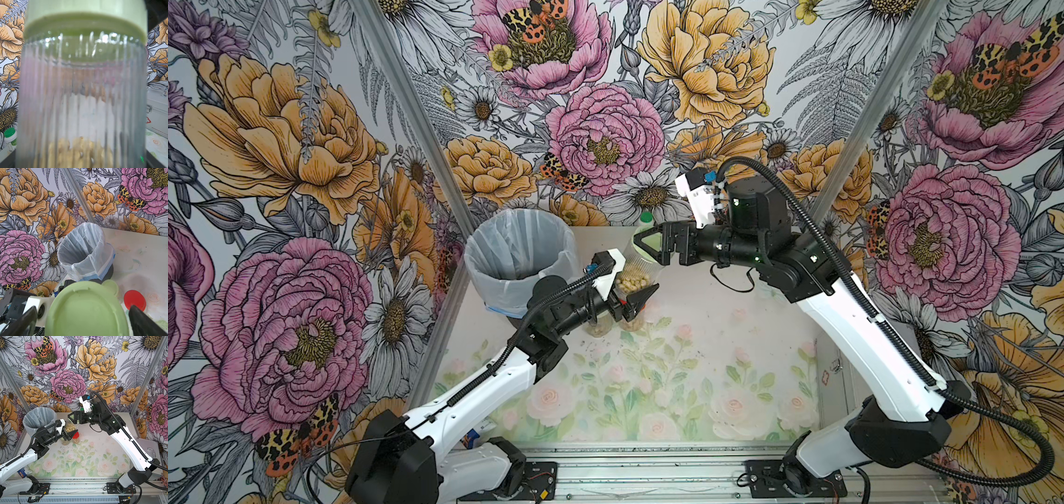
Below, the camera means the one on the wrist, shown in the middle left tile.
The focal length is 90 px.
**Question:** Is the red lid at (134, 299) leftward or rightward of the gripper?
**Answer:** Right.

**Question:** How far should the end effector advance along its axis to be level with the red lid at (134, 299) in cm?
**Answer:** Around 17.2 centimeters.

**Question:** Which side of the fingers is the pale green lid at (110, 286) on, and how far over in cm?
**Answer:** Right: 11.5 centimeters.

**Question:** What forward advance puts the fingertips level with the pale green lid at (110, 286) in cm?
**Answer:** Around 23.7 centimeters.

